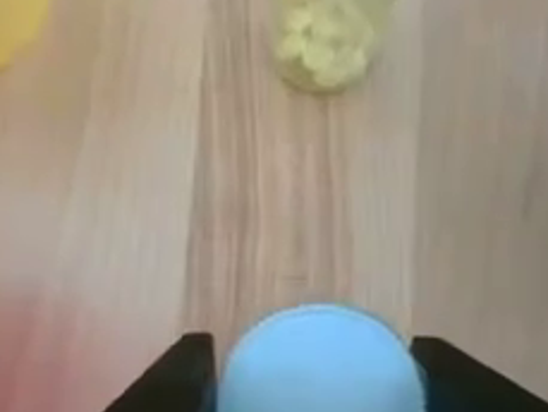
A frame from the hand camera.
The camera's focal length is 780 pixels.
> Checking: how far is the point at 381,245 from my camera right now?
6.3 in
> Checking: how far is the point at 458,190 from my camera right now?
6.4 in
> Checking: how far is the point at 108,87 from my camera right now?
6.6 in
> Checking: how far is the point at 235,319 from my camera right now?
6.2 in
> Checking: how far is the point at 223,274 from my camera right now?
6.3 in
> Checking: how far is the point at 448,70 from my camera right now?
6.7 in
